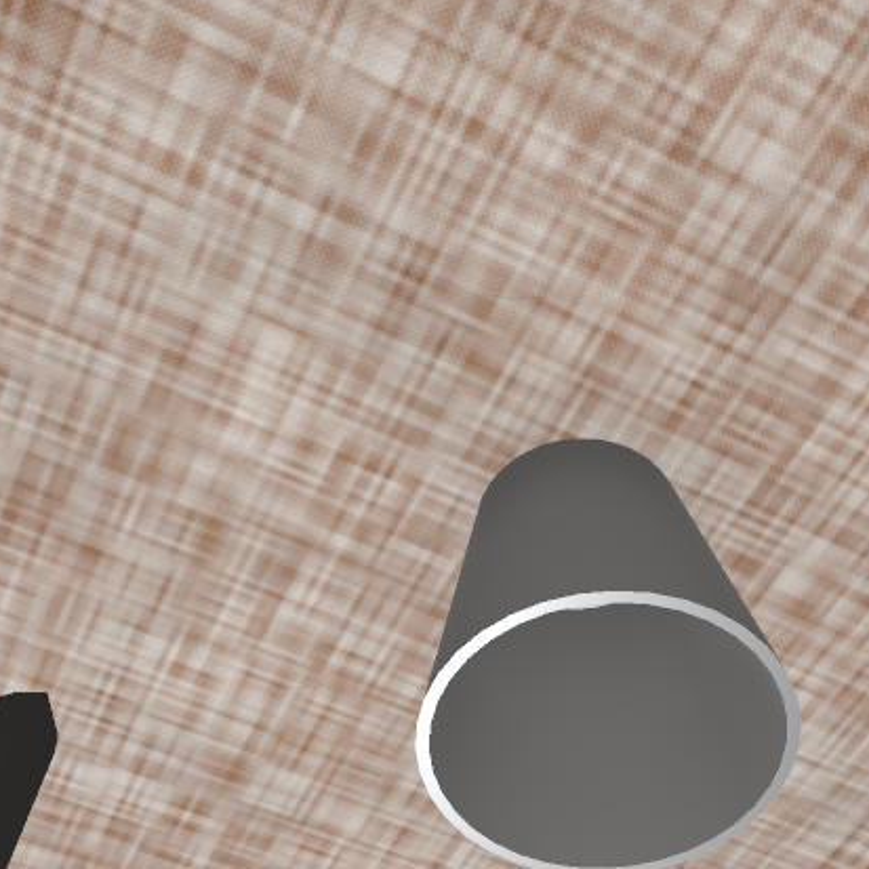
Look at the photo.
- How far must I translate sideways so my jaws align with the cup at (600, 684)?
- Right by 1.9 centimetres
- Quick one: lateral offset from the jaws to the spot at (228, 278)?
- Left by 8.0 centimetres
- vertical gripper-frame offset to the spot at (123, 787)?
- Down by 21.4 centimetres
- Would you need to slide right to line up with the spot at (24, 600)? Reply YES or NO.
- NO
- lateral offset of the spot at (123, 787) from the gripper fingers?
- Left by 13.6 centimetres
